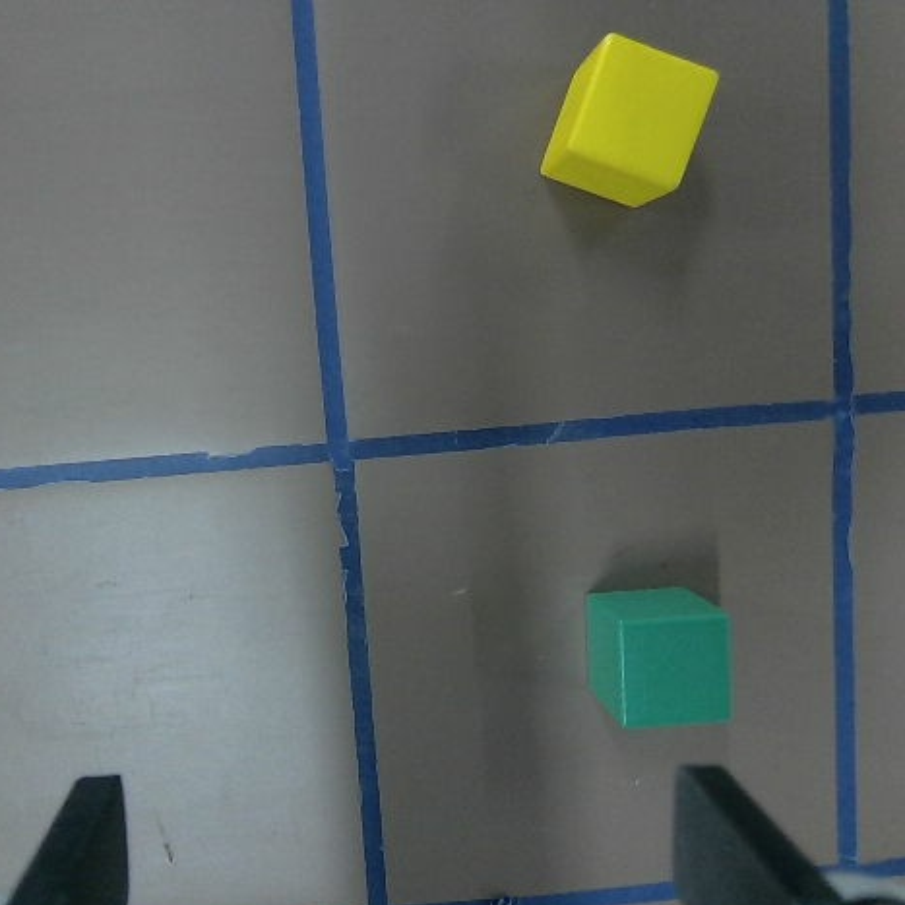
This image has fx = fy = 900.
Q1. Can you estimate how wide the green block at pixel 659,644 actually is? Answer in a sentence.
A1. The physical width of the green block at pixel 659,644 comes out to 6.4 centimeters.

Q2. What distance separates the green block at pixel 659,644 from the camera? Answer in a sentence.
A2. Relative to the camera, the green block at pixel 659,644 sits at a depth of 39.0 centimeters.

